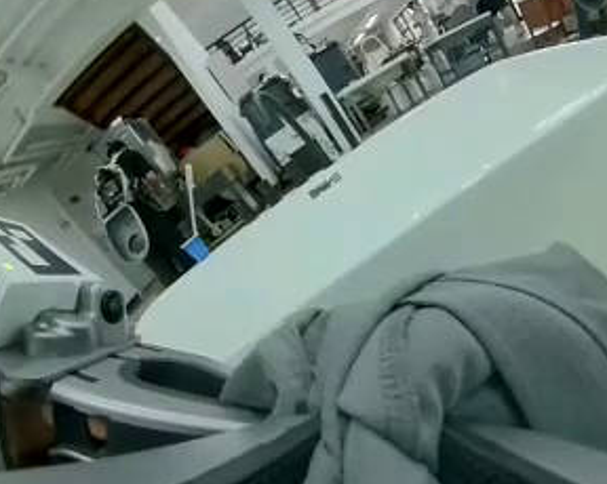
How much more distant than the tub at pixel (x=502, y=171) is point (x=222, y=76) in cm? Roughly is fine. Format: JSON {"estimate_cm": 360}
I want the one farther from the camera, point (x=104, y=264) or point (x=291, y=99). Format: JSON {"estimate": "point (x=104, y=264)"}
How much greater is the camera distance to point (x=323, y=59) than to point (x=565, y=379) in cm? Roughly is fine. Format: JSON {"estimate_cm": 298}
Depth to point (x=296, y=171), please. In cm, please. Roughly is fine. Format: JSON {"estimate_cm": 266}
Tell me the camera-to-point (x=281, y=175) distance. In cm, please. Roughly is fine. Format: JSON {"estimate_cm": 341}
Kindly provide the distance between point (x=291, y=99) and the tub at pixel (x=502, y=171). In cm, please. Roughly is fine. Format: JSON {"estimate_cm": 319}
